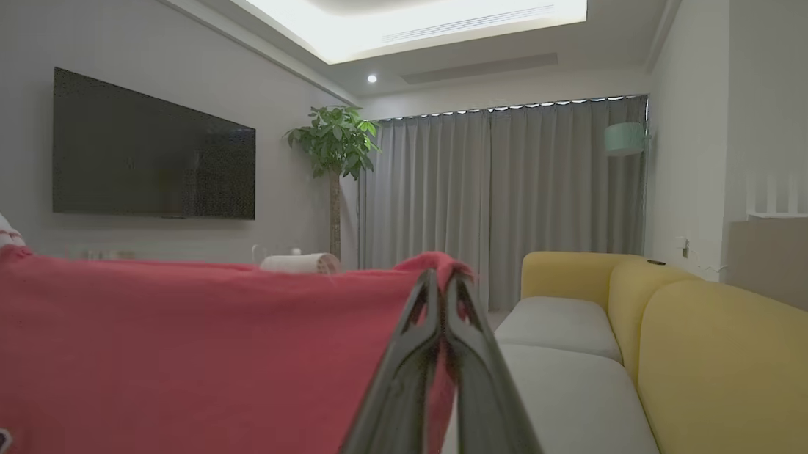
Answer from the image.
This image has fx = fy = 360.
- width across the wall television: 0.72 m
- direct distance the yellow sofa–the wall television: 2.83 m
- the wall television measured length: 1.21 m
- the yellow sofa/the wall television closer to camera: the yellow sofa
